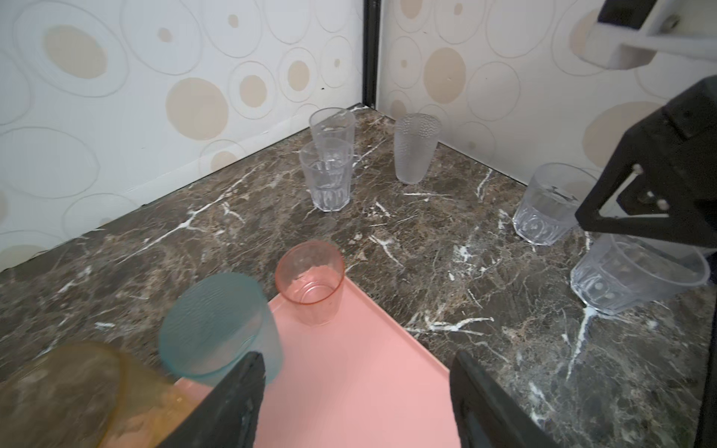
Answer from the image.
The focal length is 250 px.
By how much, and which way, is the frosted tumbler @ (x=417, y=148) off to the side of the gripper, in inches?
4.2 in to the right
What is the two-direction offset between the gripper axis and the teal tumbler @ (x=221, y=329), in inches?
4.1 in to the left; 2.7 in down
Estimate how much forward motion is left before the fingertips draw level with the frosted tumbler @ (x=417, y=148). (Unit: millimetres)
361 mm
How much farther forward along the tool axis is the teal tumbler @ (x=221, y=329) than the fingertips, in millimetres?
81 mm
